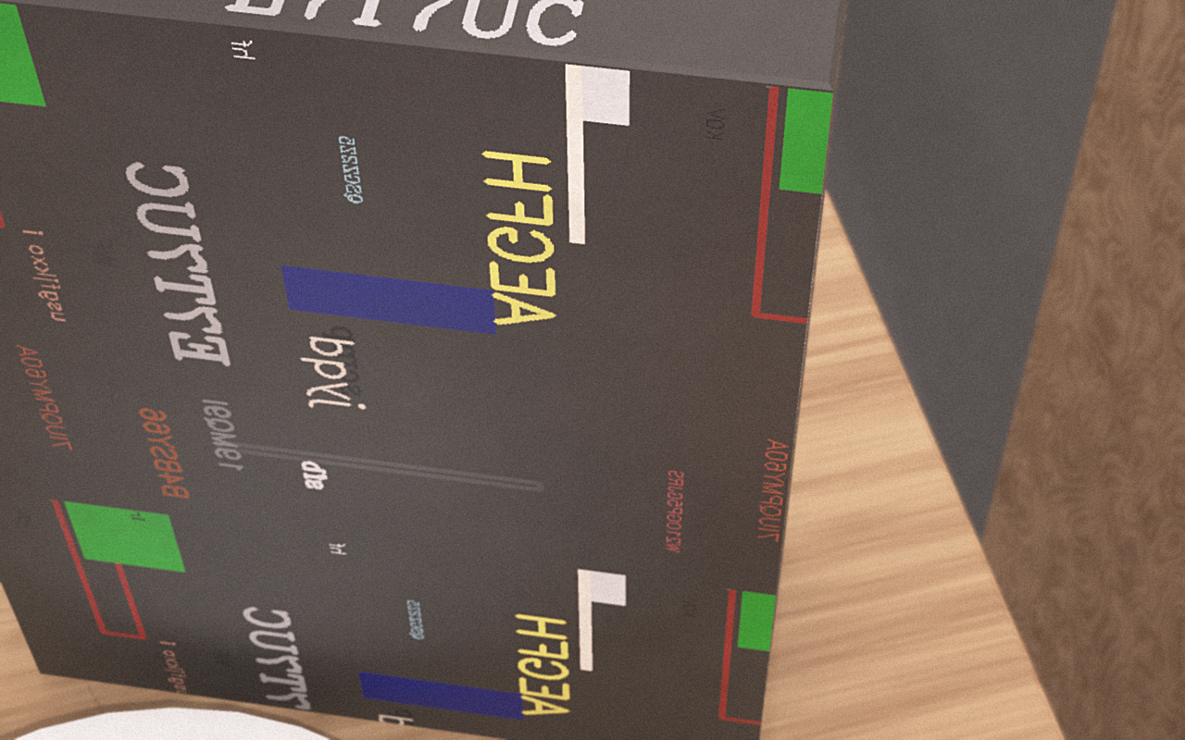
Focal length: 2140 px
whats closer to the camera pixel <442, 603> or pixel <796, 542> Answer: Pixel <442, 603> is closer.
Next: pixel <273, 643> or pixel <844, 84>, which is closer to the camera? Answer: Pixel <273, 643> is in front.
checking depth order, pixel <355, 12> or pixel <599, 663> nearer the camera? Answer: Going with pixel <355, 12>.
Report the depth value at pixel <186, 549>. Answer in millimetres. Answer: 438 mm, roughly.
